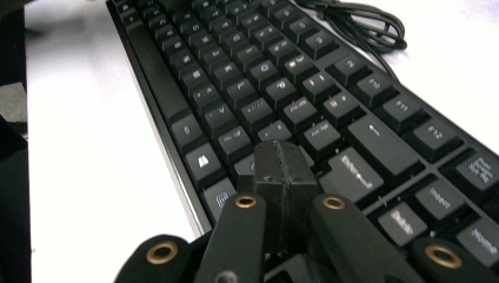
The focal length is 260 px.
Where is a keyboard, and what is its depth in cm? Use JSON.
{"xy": [252, 78], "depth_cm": 15.8}
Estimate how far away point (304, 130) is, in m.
0.135
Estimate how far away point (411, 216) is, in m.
0.101
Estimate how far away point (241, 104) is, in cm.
15.0
